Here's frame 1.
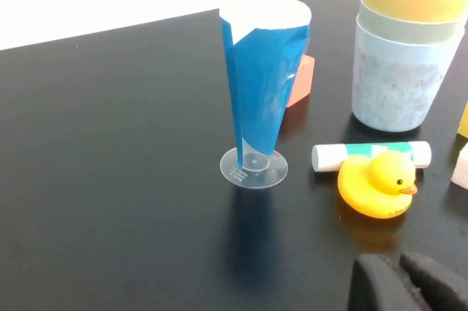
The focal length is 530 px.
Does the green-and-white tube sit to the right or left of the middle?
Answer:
right
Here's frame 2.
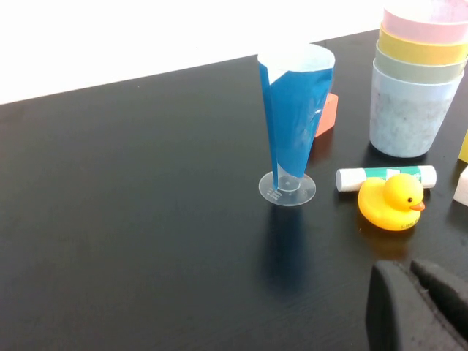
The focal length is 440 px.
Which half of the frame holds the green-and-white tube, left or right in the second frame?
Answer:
right
